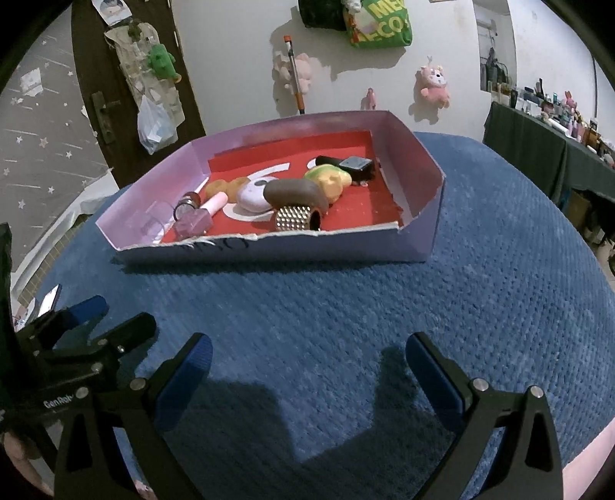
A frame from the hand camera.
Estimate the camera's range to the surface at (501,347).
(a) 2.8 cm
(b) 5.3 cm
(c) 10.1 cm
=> (c) 10.1 cm
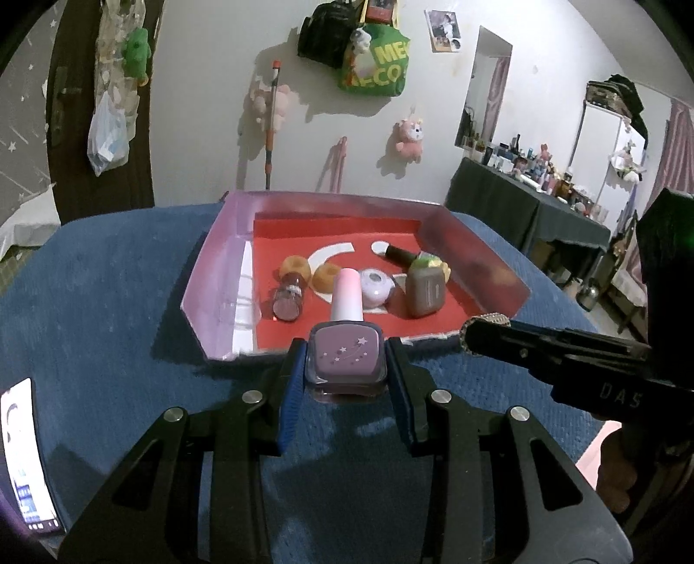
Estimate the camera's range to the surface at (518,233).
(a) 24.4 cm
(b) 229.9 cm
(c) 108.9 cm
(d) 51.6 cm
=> (c) 108.9 cm
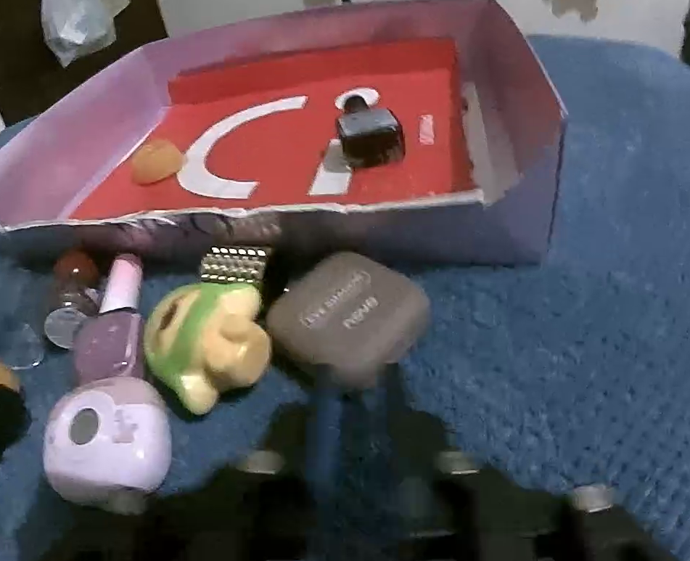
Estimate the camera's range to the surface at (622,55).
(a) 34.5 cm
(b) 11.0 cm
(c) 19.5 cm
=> (a) 34.5 cm
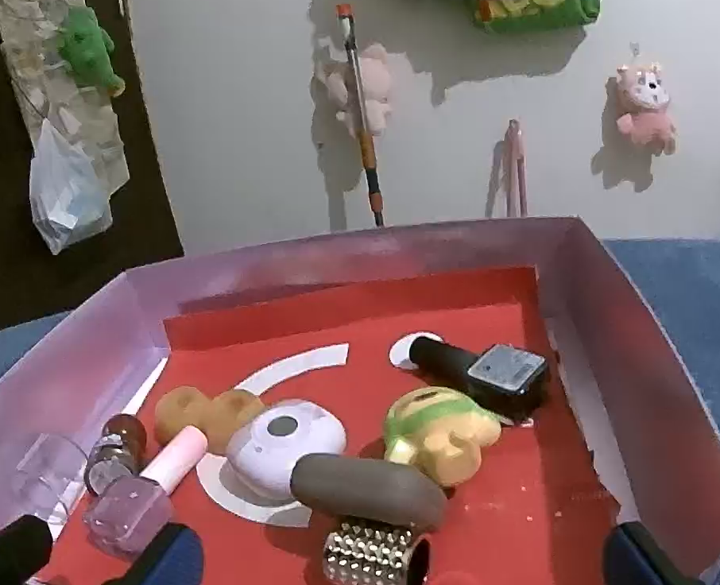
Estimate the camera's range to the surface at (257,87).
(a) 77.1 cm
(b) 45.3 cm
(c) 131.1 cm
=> (c) 131.1 cm
